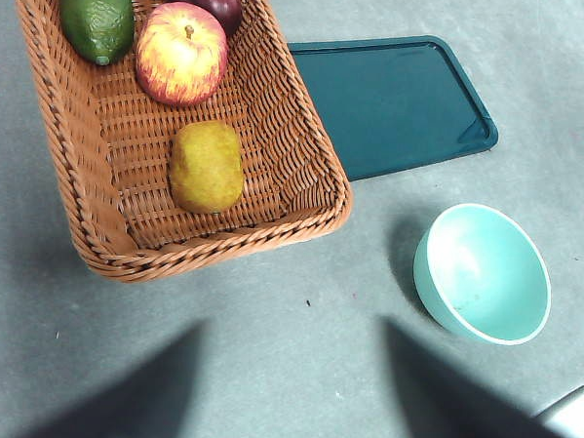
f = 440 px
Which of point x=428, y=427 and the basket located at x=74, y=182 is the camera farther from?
the basket located at x=74, y=182
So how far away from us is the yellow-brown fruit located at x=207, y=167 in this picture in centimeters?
approximately 31.6 cm
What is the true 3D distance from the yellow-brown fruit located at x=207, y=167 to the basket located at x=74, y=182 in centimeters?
approximately 8.5 cm
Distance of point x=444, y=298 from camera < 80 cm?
yes
